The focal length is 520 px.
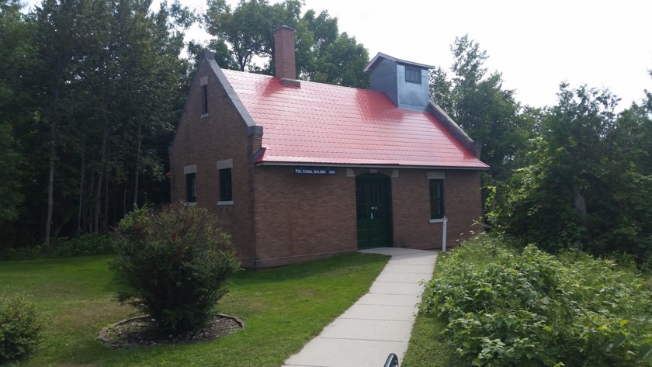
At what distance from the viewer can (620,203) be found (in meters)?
11.9

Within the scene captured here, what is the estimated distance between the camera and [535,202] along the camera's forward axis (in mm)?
12664

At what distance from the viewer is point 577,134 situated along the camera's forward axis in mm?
12422

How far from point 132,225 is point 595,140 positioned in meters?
10.6

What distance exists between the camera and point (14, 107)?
22.9 m

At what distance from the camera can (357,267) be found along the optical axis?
14.3 meters

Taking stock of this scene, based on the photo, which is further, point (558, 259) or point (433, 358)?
point (558, 259)

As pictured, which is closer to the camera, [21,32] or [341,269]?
[341,269]

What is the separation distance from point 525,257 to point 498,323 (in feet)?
9.30

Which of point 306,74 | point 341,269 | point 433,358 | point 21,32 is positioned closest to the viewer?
point 433,358

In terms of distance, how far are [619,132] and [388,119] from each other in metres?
10.2

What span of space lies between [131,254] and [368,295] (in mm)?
4839

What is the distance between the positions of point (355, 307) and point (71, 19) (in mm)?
20025

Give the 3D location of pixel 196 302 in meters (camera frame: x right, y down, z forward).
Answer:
(-2.02, 1.87, 8.08)

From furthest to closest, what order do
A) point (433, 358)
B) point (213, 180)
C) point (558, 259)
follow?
1. point (213, 180)
2. point (558, 259)
3. point (433, 358)

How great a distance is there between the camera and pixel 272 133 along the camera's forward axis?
54.1 feet

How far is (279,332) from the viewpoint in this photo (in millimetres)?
7746

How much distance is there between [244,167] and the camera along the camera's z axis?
15906 mm

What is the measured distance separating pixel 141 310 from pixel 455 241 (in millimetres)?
14681

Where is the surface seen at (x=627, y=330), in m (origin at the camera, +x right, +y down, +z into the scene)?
(3.29, 1.60, 5.64)

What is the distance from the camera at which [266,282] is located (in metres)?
13.0

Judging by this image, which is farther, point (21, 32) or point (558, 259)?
point (21, 32)

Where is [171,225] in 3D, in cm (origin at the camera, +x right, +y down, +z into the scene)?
(-240, 65, 802)
